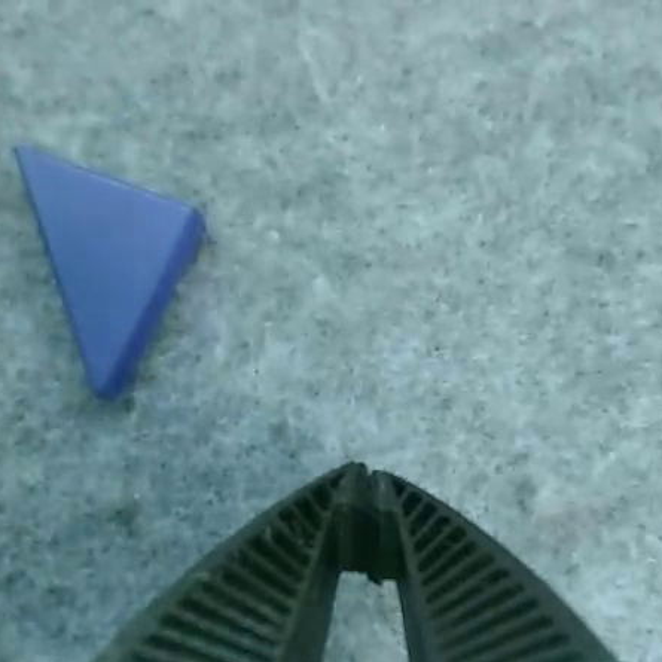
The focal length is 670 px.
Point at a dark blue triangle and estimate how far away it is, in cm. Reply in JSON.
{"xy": [106, 261], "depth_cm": 14.8}
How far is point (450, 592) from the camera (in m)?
0.094
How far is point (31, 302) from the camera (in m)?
0.156
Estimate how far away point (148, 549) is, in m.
0.142
